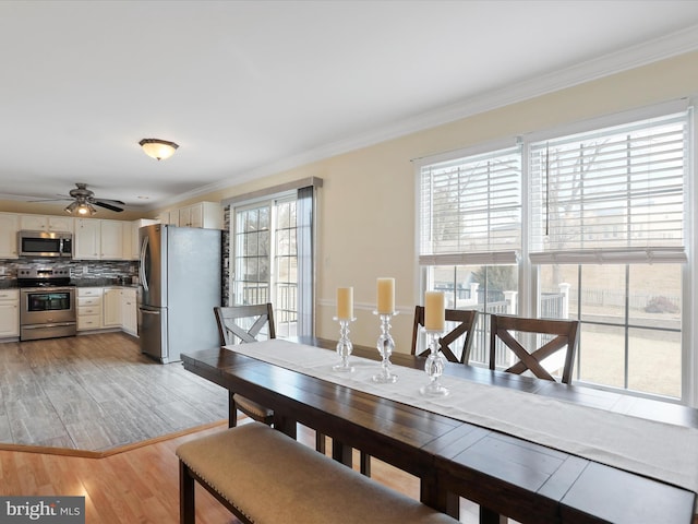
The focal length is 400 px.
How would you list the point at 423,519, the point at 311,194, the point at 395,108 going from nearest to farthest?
the point at 423,519, the point at 395,108, the point at 311,194

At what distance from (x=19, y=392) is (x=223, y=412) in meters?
2.15

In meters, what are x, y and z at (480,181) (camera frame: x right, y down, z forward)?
(0.95, -0.58, 2.88)

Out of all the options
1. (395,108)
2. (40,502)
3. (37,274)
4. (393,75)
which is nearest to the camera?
(40,502)

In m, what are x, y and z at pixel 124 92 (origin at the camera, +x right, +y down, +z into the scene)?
(-1.55, -1.17, 2.77)

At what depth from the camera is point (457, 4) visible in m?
1.85

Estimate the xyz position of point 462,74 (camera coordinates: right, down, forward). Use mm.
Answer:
(718, -1178, 2516)

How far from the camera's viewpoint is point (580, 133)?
241 centimetres

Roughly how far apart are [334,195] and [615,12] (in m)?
2.57

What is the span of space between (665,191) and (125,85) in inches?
131

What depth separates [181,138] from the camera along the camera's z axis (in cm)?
377

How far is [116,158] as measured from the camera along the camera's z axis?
4.50 meters

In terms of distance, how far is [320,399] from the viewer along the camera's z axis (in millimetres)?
1438

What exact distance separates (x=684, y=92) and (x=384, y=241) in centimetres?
213

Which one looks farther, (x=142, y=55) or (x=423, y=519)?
(x=142, y=55)

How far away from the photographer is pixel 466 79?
2.57 metres

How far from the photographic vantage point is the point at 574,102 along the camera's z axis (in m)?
2.44

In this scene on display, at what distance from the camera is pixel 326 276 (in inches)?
159

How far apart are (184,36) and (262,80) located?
0.59 m

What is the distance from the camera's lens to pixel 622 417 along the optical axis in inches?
49.3

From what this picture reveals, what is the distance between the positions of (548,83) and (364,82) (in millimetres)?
1157

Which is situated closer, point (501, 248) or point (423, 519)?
point (423, 519)

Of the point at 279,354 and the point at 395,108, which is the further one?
the point at 395,108
